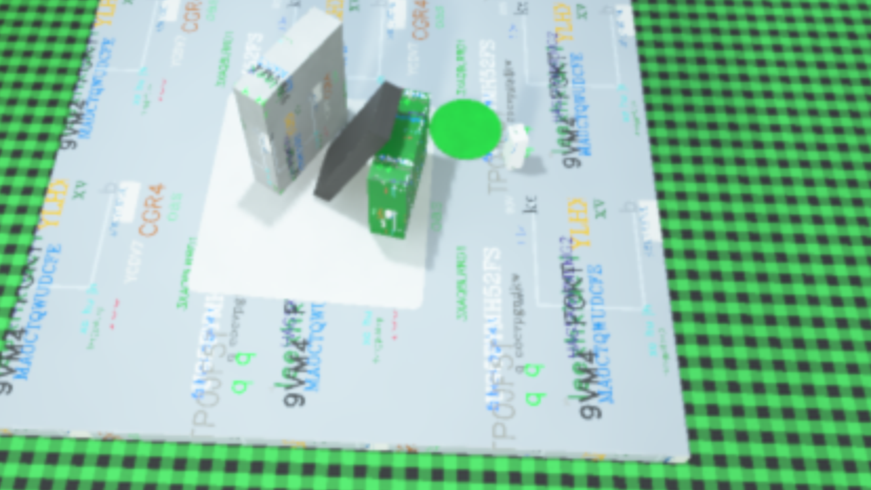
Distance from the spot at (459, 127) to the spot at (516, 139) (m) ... 0.110
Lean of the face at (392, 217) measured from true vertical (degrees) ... 0
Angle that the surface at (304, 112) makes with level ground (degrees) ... 90
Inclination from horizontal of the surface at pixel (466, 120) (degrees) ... 0
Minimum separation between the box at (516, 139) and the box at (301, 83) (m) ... 0.213
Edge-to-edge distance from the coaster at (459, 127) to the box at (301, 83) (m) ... 0.110
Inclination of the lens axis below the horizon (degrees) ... 62
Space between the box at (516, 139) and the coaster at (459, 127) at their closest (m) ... 0.014
